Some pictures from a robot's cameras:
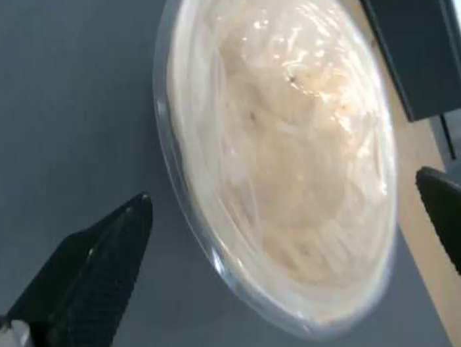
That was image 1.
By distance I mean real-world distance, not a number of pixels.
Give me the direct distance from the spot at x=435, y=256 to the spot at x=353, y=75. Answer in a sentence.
From the spot at x=435, y=256 to the spot at x=353, y=75 it is 42.5 cm.
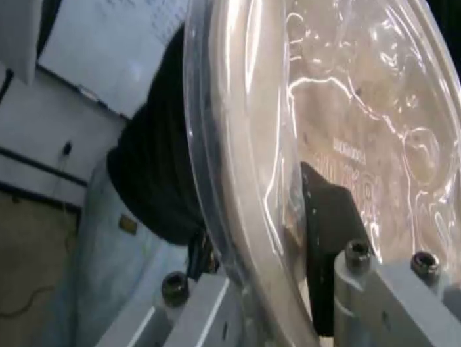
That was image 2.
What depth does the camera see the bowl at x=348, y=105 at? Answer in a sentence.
The bowl at x=348, y=105 has a depth from the camera of 19.0 cm.
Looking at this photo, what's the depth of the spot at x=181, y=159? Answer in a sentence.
The spot at x=181, y=159 sits 83.9 cm from the camera.
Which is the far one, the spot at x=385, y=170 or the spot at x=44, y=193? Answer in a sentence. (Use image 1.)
Of the pair the spot at x=385, y=170 and the spot at x=44, y=193, the one farther out is the spot at x=385, y=170.
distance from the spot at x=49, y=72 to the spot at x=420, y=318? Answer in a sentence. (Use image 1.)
The 3D distance between the spot at x=49, y=72 and the spot at x=420, y=318 comes to 47.6 cm.
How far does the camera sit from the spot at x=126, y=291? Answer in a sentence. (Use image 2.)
The photo places the spot at x=126, y=291 at a depth of 86.1 cm.
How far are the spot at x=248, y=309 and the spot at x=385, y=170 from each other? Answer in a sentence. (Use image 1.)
Taking depth into account, the spot at x=248, y=309 and the spot at x=385, y=170 are 13.1 cm apart.
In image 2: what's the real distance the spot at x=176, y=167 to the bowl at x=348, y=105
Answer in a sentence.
Measured in 3D, the distance from the spot at x=176, y=167 to the bowl at x=348, y=105 is 68.9 cm.
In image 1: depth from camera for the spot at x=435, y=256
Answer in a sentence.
The spot at x=435, y=256 has a depth from the camera of 51.5 cm.
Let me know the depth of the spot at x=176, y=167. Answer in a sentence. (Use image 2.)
The z-distance from the camera to the spot at x=176, y=167 is 84.6 cm.
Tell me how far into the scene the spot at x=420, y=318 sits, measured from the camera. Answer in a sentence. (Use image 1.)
The range from the camera to the spot at x=420, y=318 is 42.3 cm.
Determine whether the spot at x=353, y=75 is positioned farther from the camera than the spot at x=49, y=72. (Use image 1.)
yes
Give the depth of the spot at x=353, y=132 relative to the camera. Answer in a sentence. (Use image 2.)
The camera depth at the spot at x=353, y=132 is 18.8 cm.
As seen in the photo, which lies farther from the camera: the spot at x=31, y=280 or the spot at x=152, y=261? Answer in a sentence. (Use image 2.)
Of the spot at x=31, y=280 and the spot at x=152, y=261, the more remote from the camera is the spot at x=31, y=280.
